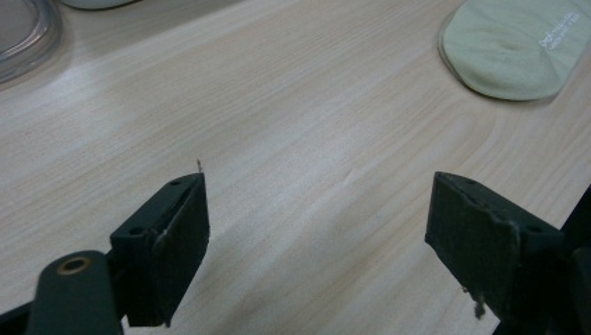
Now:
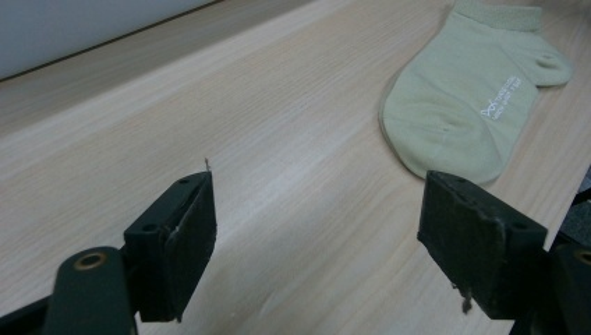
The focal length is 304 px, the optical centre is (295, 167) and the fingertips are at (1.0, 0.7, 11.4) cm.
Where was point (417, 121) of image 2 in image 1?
[476, 46]
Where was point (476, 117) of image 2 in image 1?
[533, 43]
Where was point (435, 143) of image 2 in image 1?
[495, 60]
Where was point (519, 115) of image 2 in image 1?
[576, 45]
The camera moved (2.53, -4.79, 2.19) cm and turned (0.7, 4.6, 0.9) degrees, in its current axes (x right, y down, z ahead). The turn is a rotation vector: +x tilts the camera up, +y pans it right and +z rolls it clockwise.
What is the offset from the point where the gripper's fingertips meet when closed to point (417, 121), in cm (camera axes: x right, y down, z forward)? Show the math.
Match in image 1: (476, 46)
Lens distortion: small
Corrected for the turn = (476, 46) rotated by (-0.7, -4.6, -0.9) degrees = (442, 53)
Shift in y = 53 - 121 = -68 px
Pixels from centre = 53 - 167 = -114 px
Depth = (focal length · move down - pixels from centre · move ahead) / shift = (304 · (-4.79) - (-114) · 2.19) / (-68) = (-1456.16 - (-249.66)) / (-68) = -1206.5 / (-68) = 17.7 cm
Right of the camera = (x - centre x) · depth / focal length = (417 - 295) · 17.7 / 304 = 7.1 cm
Down from the camera = (y - centre y) · depth / focal length = (121 - 167) · 17.7 / 304 = -2.7 cm
From the fingertips = (right, down, depth) - fingertips = (7.1, -2.7, 17.7) - (1.0, 0.7, 11.4) = (6.1, -3.4, 6.3) cm
Would the fingertips close on that exact spot? no
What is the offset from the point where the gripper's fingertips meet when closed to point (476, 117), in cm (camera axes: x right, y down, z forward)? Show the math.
Match in image 1: (533, 43)
Lens distortion: small
Corrected for the turn = (533, 43) rotated by (-0.7, -4.6, -0.9) degrees = (493, 51)
Shift in y = 51 - 117 = -66 px
Pixels from centre = 51 - 167 = -116 px
Depth = (focal length · move down - pixels from centre · move ahead) / shift = (304 · (-4.79) - (-116) · 2.19) / (-66) = (-1456.16 - (-254.04)) / (-66) = -1202.12 / (-66) = 18.2 cm
Right of the camera = (x - centre x) · depth / focal length = (476 - 295) · 18.2 / 304 = 10.8 cm
Down from the camera = (y - centre y) · depth / focal length = (117 - 167) · 18.2 / 304 = -3.0 cm
From the fingertips = (right, down, depth) - fingertips = (10.8, -3.0, 18.2) - (1.0, 0.7, 11.4) = (9.8, -3.7, 6.8) cm
Would the fingertips close on that exact spot? no
